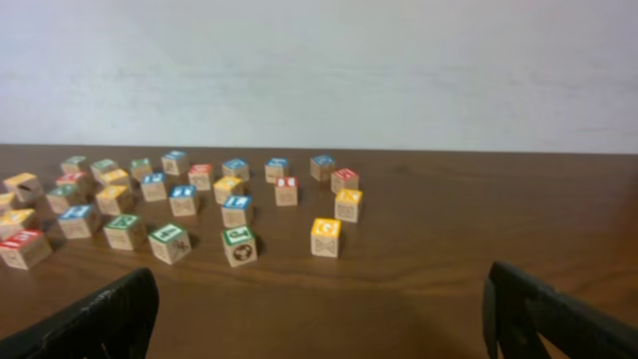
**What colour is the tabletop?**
The tabletop is dark brown.

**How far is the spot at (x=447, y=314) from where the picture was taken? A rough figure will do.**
~29 cm

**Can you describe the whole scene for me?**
Many small wooden cubes with coloured faces and printed letters or pictures are spread over a dark surface, mostly towards the left. A plain pale wall rises behind them, and two dark gripper fingers reach in from the bottom corners.

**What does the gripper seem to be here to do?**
It may be about to pick up or arrange some of the small cubes, though it isn't holding any yet.

